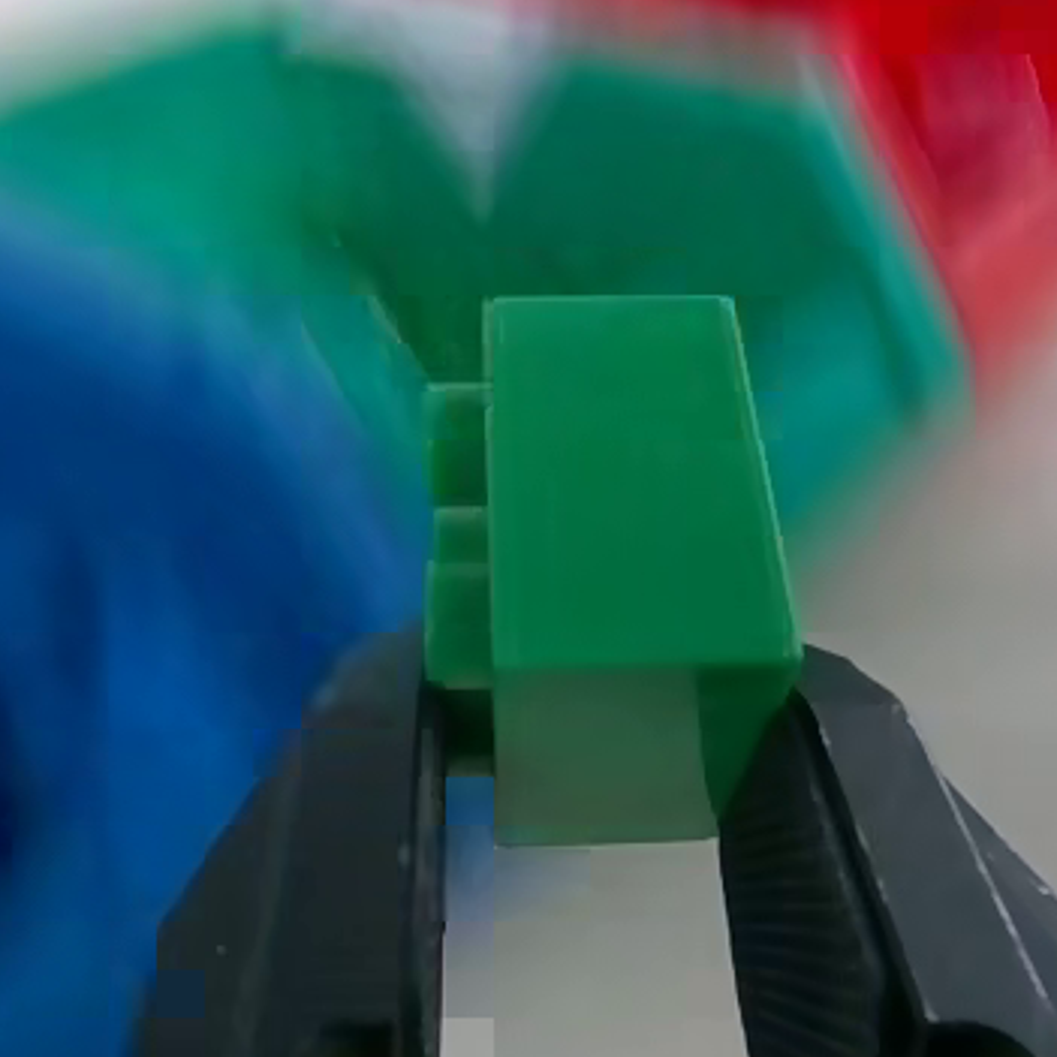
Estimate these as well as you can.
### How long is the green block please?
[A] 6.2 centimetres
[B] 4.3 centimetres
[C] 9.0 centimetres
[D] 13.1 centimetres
[B] 4.3 centimetres

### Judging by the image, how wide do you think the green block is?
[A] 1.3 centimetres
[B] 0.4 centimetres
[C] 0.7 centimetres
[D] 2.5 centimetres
[D] 2.5 centimetres

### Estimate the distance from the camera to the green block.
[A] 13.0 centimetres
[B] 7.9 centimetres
[B] 7.9 centimetres

